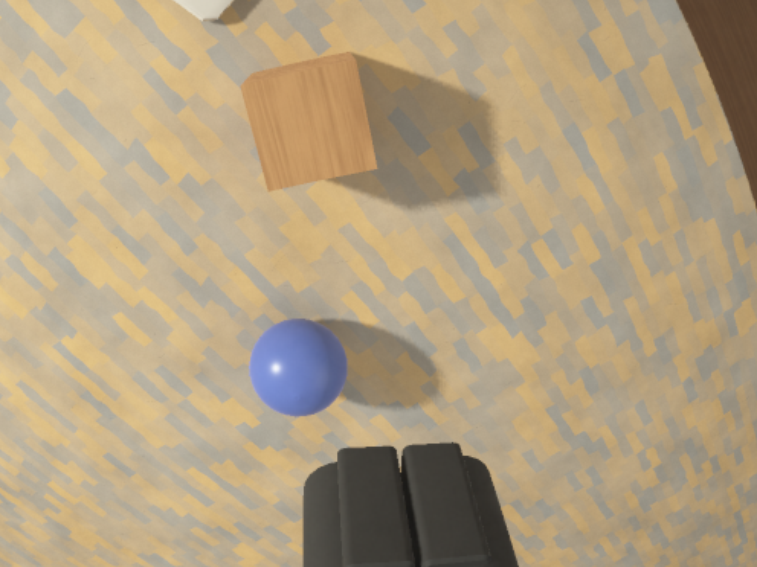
What left-right shift would put the TCP in line with the block?
left 0.015m
Question for the scene: gripper goes 0.5m ahead in its facing direction — is the block still beyond it?
(a) Yes
(b) No
(b) No
side-to-side offset of the ball from fingertips
(a) left 0.025m
(b) right 0.025m
(a) left 0.025m
Relative to my fingertips, how far to the side is point column 484, row 194?
(a) left 0.098m
(b) right 0.098m
(b) right 0.098m
Could you estimate how far the ball is from the camera?
(a) 0.055m
(b) 0.103m
(c) 0.363m
(d) 0.193m
(c) 0.363m
How far does the hand need to go straight ahead to be even with point column 484, row 194?
(a) 0.297m
(b) 0.157m
(a) 0.297m
Is the gripper going to be short of point column 678, row 223 even after moving 0.7m in the direction it points?
(a) Yes
(b) No
(b) No
To grab point column 493, row 470, do I steer left or right?
(a) left
(b) right
(b) right
